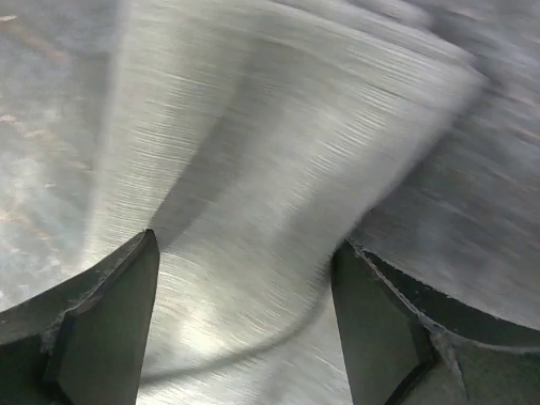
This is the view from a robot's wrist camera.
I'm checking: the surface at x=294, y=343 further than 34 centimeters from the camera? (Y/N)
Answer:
N
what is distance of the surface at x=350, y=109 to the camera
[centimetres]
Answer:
13.8
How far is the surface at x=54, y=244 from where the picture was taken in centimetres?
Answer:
21.1
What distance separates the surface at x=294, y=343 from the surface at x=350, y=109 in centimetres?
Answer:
9.0
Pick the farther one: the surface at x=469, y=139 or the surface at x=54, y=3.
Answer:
surface at x=54, y=3
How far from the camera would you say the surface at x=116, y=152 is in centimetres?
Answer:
18.0
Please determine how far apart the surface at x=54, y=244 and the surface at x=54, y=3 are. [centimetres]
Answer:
10.5
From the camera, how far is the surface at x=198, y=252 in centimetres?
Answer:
17.9
